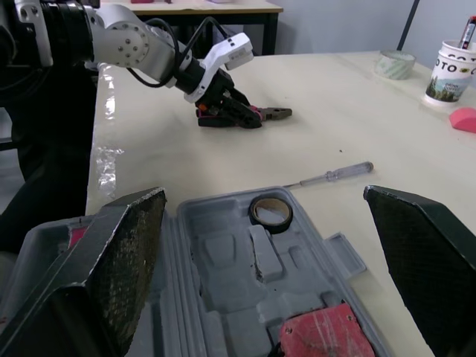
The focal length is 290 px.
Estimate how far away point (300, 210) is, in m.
0.288
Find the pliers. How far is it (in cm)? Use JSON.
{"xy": [265, 114], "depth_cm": 44.8}
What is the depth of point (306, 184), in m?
0.336
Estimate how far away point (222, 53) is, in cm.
37.2
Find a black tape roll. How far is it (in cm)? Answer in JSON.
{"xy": [273, 206], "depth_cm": 29.6}
